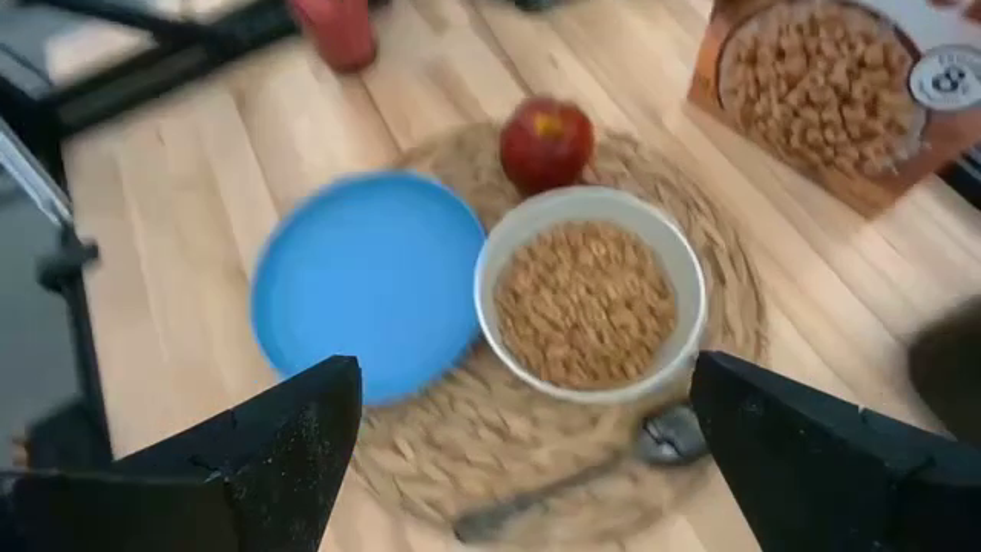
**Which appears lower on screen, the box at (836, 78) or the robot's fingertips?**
the robot's fingertips

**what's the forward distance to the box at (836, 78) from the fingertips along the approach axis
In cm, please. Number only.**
28.9

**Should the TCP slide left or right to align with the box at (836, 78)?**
right

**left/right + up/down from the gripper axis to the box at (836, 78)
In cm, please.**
right 24.0, up 6.5

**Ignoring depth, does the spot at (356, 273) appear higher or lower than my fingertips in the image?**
higher

